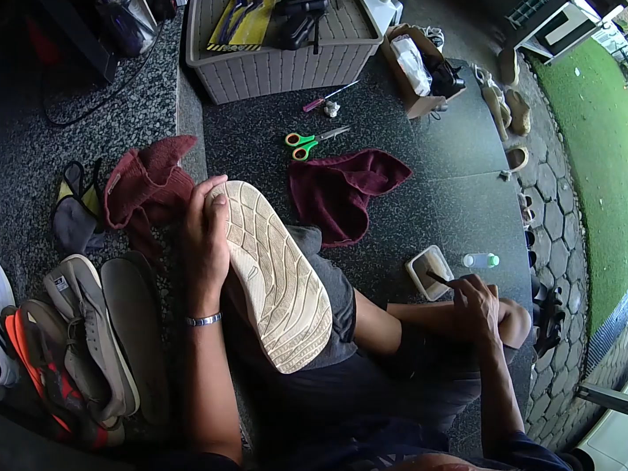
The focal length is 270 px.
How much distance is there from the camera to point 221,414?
0.964 ft

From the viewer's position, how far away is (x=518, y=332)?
0.440 m

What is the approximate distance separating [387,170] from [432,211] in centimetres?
14.9

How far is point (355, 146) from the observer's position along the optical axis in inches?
23.30

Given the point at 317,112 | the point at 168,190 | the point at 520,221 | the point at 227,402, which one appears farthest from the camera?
the point at 520,221

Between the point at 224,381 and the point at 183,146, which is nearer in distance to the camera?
the point at 224,381

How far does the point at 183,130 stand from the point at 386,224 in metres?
0.454

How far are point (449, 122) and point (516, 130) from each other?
540mm

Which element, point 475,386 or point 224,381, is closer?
point 224,381

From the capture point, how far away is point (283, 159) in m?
0.567

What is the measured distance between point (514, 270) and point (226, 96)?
3.441ft

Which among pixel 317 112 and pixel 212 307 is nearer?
pixel 212 307

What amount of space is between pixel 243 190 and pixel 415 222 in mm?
404

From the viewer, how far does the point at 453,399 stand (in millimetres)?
408

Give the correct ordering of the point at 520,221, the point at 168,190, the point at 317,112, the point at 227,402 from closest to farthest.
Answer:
the point at 227,402, the point at 168,190, the point at 317,112, the point at 520,221

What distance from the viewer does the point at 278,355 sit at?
0.330 meters

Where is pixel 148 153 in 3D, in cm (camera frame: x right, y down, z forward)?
(-25.4, -12.4, 34.8)

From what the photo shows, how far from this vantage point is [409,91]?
1.965 ft

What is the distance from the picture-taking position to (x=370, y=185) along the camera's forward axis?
1.840ft

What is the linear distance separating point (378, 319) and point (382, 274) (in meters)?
0.139

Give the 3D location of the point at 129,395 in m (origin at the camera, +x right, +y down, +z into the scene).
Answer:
(-0.289, 0.250, 0.295)

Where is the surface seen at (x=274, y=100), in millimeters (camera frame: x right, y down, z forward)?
(-93, -316, 580)

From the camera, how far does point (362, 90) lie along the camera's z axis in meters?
0.606
